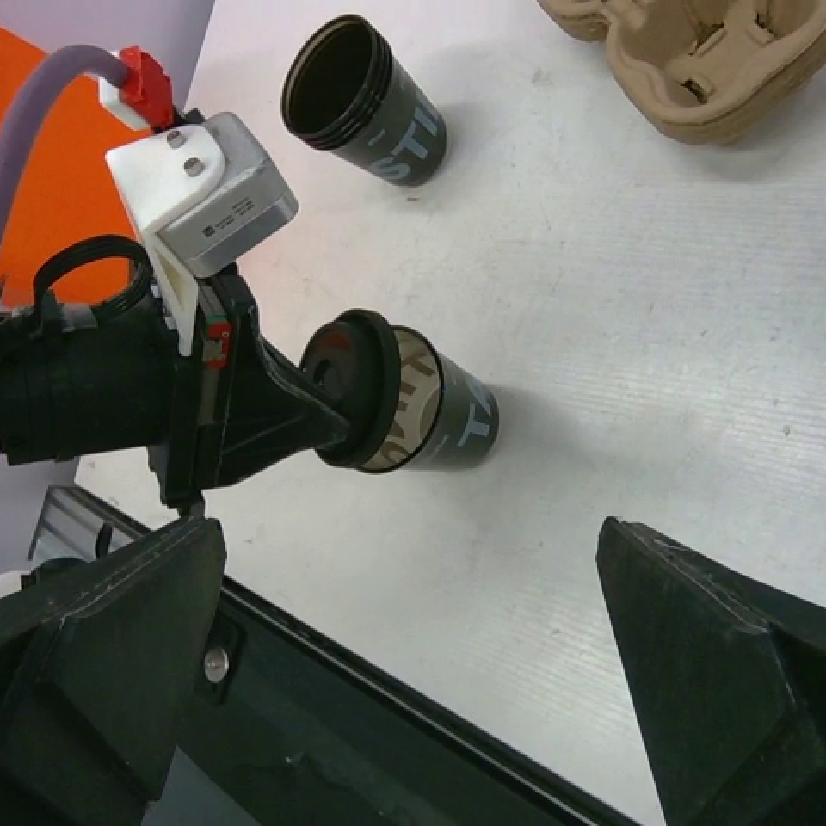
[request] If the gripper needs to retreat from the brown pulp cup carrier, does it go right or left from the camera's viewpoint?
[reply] left
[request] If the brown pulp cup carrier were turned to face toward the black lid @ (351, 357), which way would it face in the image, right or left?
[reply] left
